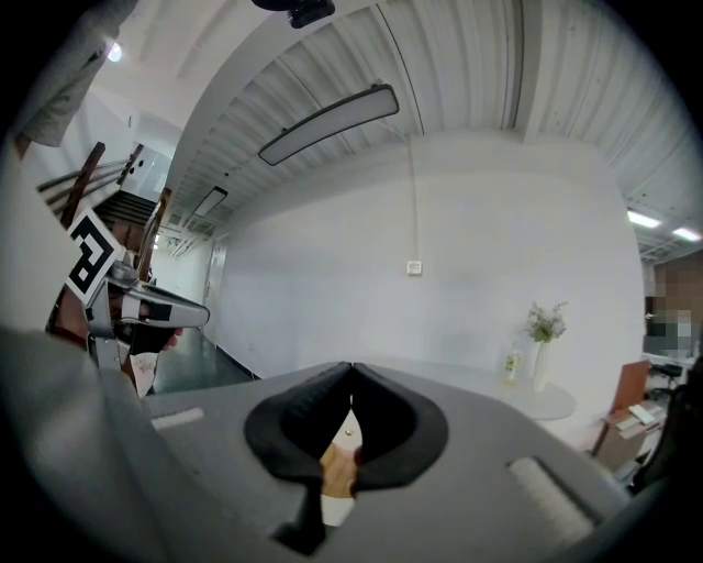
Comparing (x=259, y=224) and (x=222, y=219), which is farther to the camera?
(x=222, y=219)

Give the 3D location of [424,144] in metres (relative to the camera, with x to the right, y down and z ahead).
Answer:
(0.629, -1.189, 1.127)

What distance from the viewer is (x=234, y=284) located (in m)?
2.20

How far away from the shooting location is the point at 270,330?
5.331 ft

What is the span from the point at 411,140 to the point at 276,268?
185.6cm

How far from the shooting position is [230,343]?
207.8 cm

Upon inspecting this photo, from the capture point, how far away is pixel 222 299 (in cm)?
237.3

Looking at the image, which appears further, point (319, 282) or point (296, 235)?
point (296, 235)

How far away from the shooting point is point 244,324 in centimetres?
190.7

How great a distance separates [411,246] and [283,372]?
1604 mm

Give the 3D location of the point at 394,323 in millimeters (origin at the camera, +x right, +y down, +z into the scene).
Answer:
(282, 273, 1049)

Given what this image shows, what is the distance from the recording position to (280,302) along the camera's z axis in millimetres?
1597

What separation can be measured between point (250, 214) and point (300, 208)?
1.22 metres

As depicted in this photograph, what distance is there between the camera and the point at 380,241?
1189 millimetres

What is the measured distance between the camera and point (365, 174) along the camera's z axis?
135.6cm

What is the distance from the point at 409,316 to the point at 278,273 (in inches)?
53.57

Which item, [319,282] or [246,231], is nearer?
[319,282]

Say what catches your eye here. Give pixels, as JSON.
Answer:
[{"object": "drawer", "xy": [337, 472]}]
